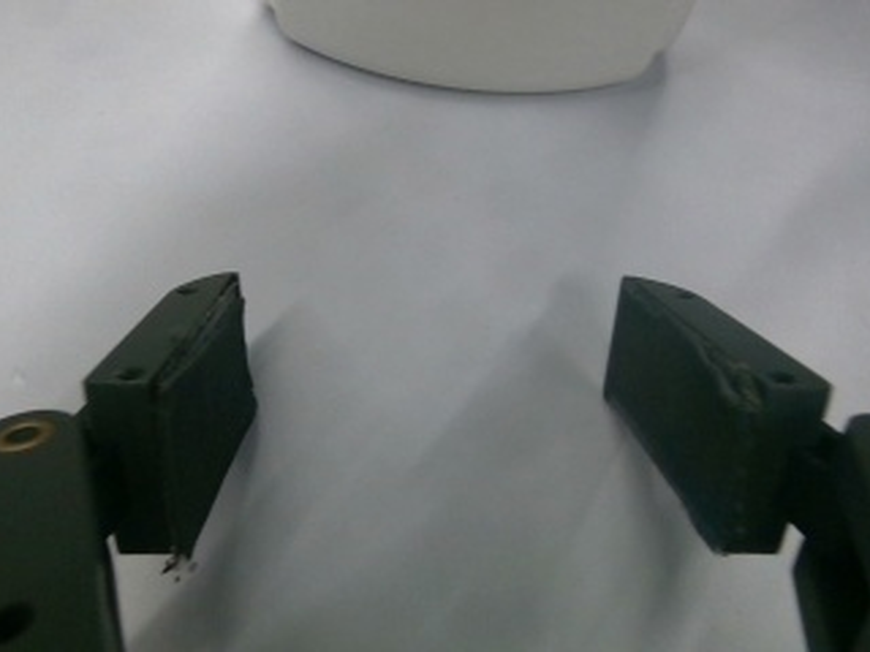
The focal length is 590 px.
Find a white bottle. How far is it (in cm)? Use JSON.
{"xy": [482, 42], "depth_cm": 14.6}
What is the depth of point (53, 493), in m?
0.056
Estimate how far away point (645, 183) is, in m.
0.131
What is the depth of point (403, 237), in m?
0.123
